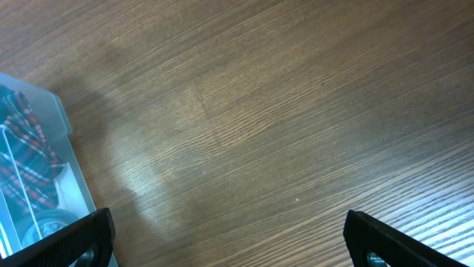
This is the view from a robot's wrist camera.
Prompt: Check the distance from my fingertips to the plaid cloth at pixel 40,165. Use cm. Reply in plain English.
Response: Distance from the claw tips to the plaid cloth at pixel 40,165 is estimated at 29.3 cm.

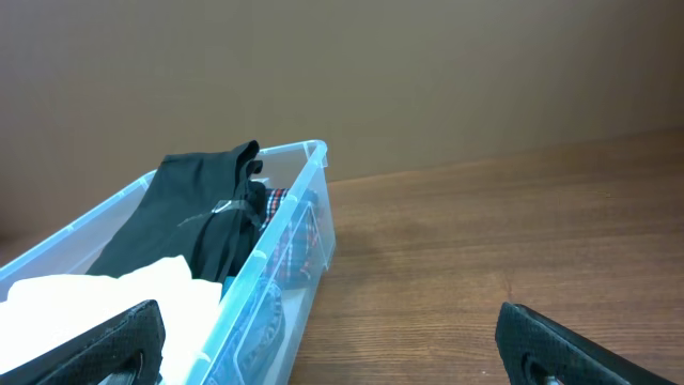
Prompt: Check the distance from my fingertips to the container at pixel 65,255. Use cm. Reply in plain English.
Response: Distance from the claw tips to the container at pixel 65,255 is estimated at 39.2 cm.

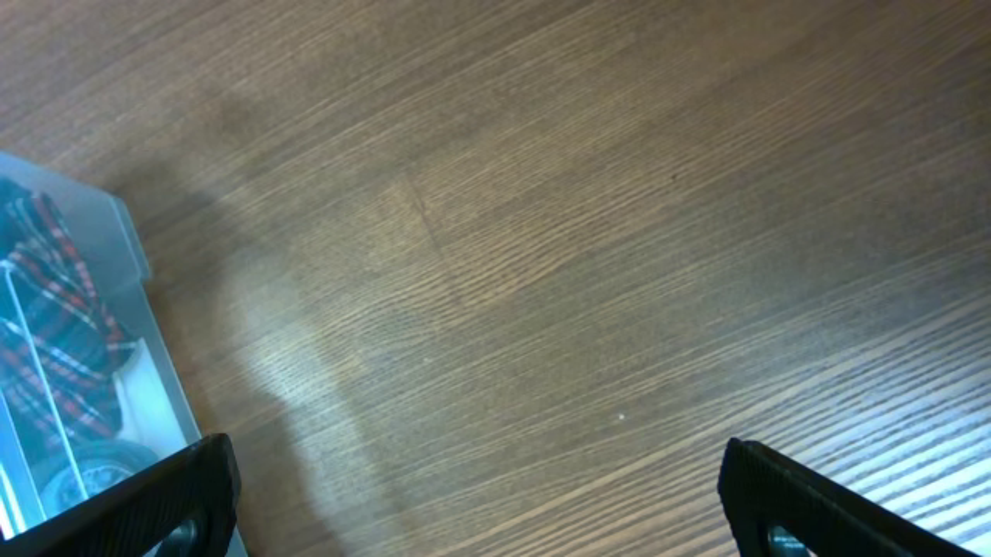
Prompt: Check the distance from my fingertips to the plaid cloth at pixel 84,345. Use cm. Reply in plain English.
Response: Distance from the claw tips to the plaid cloth at pixel 84,345 is estimated at 29.3 cm.

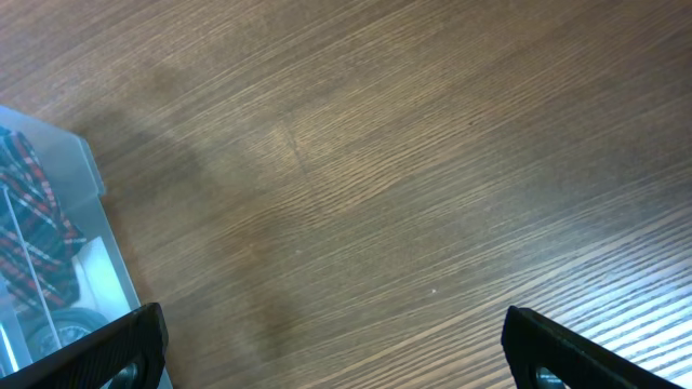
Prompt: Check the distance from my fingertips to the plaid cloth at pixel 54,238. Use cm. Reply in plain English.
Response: Distance from the claw tips to the plaid cloth at pixel 54,238 is estimated at 29.1 cm.

